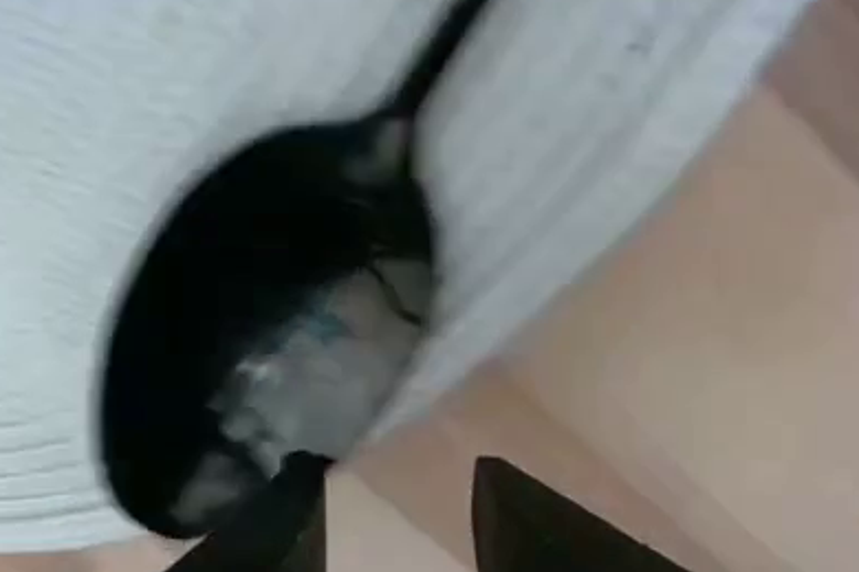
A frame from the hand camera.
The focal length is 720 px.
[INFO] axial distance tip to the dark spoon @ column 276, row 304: 2.2 centimeters
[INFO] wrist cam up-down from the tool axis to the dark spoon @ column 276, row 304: 2.3 centimeters up
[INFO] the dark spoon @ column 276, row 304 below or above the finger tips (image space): above
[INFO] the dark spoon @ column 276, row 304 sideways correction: 1.9 centimeters left
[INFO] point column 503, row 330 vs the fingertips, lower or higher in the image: higher
